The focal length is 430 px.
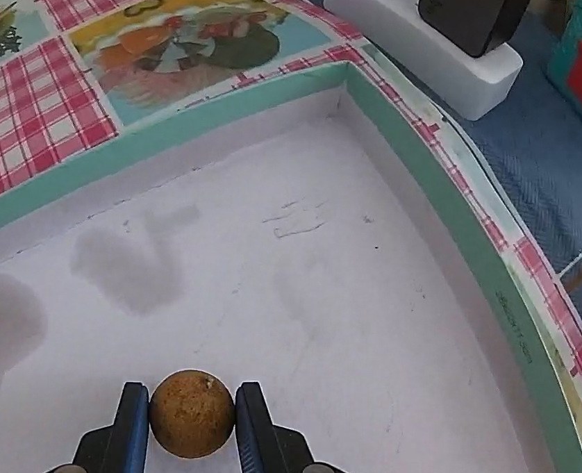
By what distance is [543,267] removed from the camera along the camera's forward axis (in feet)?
0.55

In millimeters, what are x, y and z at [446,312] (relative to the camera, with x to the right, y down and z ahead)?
(58, 26, 149)

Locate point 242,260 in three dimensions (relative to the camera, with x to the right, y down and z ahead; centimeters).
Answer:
(-1.7, 0.9, 14.9)

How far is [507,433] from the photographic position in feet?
0.43

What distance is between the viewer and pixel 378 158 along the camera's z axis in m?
0.17

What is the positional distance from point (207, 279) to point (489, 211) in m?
0.12

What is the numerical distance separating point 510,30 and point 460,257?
0.414ft

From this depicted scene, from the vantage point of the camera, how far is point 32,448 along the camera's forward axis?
113 millimetres

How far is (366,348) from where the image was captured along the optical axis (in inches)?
5.52

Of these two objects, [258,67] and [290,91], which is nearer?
[290,91]

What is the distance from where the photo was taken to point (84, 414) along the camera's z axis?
0.12 meters

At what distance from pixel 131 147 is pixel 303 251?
0.07m

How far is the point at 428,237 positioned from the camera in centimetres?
15.6

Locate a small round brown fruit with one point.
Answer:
(190,414)

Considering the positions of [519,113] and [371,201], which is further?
[519,113]

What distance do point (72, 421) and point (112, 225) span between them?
0.07 m

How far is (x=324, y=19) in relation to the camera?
8.44 inches

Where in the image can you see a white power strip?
[418, 32]

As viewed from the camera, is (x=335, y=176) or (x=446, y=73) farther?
(x=446, y=73)
